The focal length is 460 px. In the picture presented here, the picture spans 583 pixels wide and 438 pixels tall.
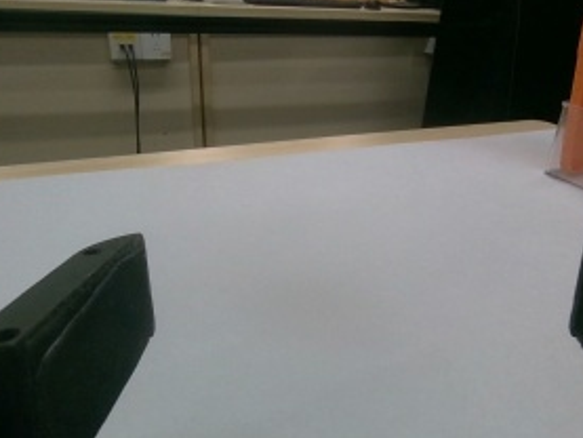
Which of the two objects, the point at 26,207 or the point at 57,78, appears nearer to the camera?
the point at 26,207

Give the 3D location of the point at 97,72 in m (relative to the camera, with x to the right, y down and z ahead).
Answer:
(-0.559, -0.423, 1.351)

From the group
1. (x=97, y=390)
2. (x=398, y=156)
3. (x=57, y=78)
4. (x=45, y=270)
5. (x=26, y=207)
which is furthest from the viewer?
(x=57, y=78)

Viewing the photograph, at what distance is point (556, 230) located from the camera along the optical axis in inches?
13.76

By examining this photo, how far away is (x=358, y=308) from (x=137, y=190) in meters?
0.222

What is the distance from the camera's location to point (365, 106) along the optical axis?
1796 mm

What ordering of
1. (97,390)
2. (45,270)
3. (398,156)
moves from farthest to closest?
(398,156)
(45,270)
(97,390)

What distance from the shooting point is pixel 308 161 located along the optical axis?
0.464 meters

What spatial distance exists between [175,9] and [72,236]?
1.191 m

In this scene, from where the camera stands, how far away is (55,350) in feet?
0.209

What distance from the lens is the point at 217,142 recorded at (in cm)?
161.6

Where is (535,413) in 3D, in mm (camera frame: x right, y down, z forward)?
(109, 87, 196)

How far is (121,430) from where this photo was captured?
0.187 meters

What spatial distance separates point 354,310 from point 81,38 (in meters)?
1.329

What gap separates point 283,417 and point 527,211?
29.0 centimetres

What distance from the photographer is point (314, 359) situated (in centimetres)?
22.4

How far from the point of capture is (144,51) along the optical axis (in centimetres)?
135.7

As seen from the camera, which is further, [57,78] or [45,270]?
[57,78]

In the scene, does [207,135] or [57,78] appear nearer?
[57,78]

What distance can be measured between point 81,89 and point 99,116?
0.091 m

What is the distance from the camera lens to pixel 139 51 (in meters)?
1.352

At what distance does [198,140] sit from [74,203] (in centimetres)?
124.8

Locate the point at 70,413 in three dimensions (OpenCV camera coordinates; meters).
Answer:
(-0.032, 0.028, 0.067)
